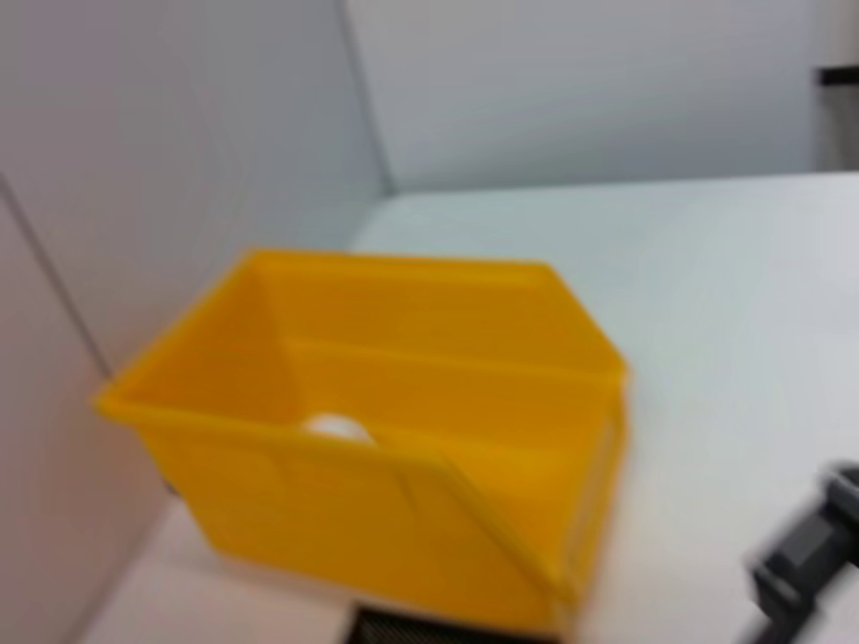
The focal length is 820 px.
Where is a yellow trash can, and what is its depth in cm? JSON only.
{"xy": [481, 381], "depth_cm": 45.9}
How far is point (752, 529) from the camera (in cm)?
40.0
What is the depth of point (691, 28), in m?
0.712
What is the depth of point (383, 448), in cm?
32.9
